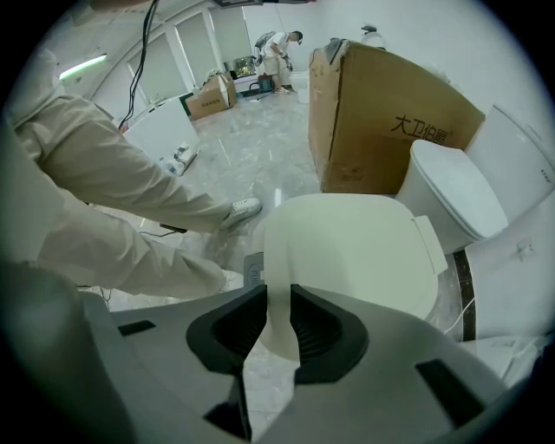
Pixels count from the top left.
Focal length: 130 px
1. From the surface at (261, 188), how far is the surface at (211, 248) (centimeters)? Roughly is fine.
Around 43 centimeters, point to point.
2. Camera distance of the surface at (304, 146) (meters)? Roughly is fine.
Depth: 0.91 meters.
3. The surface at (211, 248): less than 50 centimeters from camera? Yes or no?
No
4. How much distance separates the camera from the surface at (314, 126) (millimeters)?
I'd estimate 633 millimeters.
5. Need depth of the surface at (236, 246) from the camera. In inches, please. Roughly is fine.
Approximately 23 inches.
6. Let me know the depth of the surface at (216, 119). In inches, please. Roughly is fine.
Around 64 inches.
